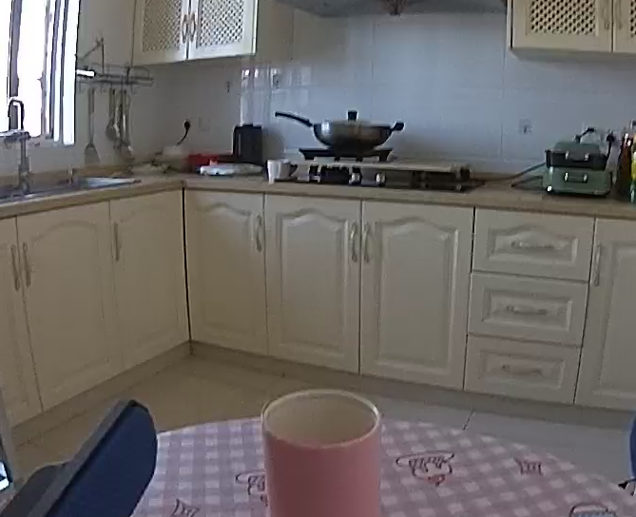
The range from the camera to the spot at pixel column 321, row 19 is 2.57 meters.
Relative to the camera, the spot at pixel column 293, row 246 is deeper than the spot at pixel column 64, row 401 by 0.33 meters.
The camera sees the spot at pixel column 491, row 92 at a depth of 2.29 meters.
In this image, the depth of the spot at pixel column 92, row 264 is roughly 1.99 meters.
